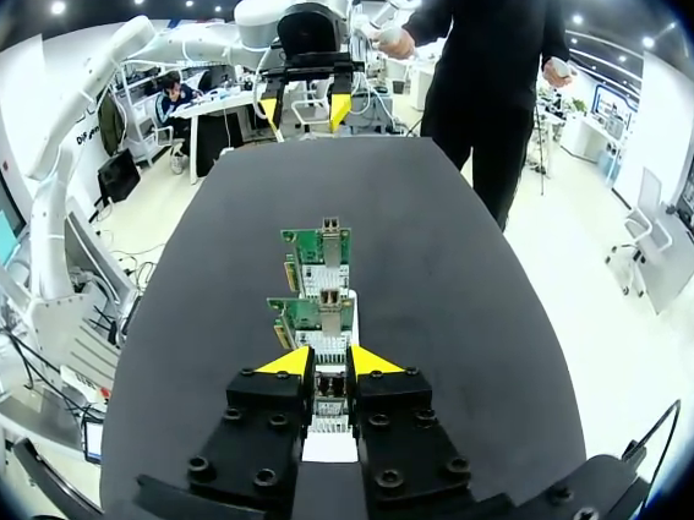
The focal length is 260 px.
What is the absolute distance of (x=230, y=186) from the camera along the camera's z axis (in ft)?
1.906

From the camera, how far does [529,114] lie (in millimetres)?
613

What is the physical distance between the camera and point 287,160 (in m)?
0.648

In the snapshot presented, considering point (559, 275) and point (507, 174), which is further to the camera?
point (559, 275)

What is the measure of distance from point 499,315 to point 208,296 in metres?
0.438

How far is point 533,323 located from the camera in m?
0.300

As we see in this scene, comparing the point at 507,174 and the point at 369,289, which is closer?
the point at 369,289

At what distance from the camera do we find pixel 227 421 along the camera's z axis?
0.062 m

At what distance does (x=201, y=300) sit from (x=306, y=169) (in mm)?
401

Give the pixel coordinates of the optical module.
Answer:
(328, 394)

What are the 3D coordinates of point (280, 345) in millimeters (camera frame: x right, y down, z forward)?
(-84, 110, 311)

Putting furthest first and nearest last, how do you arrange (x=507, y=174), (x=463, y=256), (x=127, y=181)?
(x=127, y=181)
(x=507, y=174)
(x=463, y=256)

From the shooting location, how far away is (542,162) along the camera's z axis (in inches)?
89.10

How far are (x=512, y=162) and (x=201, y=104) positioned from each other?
7.284 feet

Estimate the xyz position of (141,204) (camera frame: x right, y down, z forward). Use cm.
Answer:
(-210.2, -55.8, 199.4)

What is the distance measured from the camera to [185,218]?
50.8 centimetres

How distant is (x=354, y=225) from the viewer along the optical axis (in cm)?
45.8

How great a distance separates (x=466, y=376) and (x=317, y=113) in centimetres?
249.0
